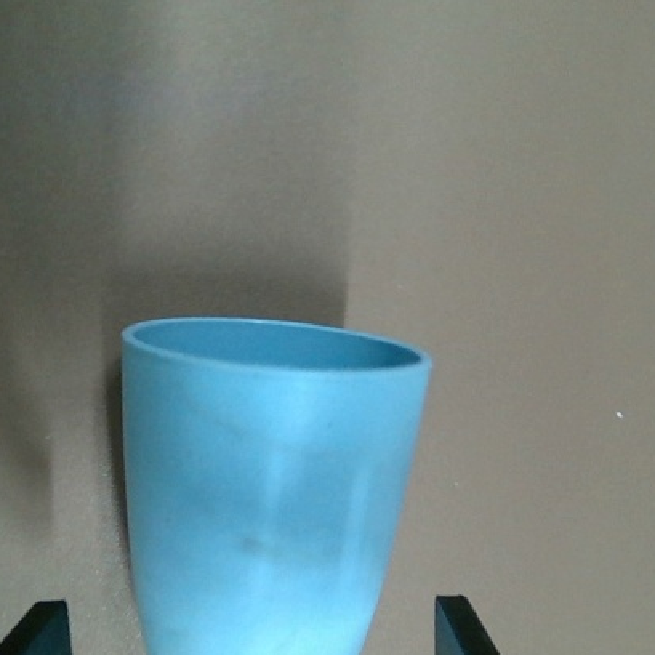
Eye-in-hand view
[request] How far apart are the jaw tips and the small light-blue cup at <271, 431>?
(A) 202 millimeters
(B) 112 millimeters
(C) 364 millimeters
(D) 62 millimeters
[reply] D
